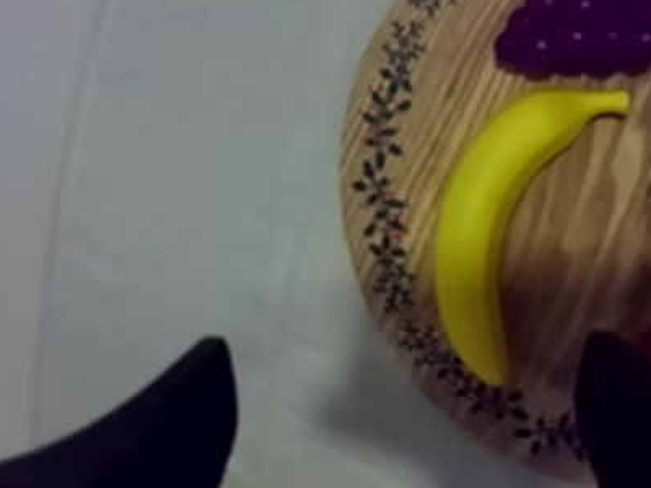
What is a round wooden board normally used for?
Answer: It is normally used for serving or displaying food.
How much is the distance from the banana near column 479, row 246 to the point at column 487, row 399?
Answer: They're about 8.6 cm apart.
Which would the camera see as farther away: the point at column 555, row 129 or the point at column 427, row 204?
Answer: the point at column 427, row 204
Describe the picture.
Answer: A gripper's dark fingers hover over a pale surface and a round wooden board with a leafy border, which holds a yellow banana and a purple bunch of what look like grapes.
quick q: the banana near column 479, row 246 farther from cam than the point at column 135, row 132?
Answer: no
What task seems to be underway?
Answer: Possibly picking up toy fruit
